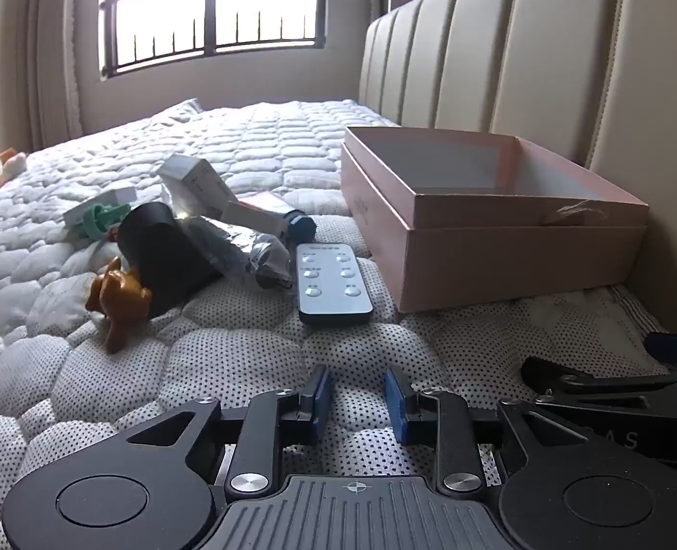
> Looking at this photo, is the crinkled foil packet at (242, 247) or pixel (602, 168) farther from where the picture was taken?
pixel (602, 168)
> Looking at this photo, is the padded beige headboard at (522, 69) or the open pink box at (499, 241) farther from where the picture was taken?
the padded beige headboard
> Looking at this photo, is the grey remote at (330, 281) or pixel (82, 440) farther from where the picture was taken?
the grey remote at (330, 281)
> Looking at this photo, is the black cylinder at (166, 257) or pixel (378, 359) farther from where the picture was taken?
the black cylinder at (166, 257)
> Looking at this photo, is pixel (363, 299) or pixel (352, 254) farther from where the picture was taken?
pixel (352, 254)
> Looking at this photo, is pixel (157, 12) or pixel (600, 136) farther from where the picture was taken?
pixel (157, 12)
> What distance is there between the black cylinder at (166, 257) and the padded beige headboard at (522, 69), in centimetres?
about 42.3cm
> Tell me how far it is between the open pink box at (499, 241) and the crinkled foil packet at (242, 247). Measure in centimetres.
about 14.4cm
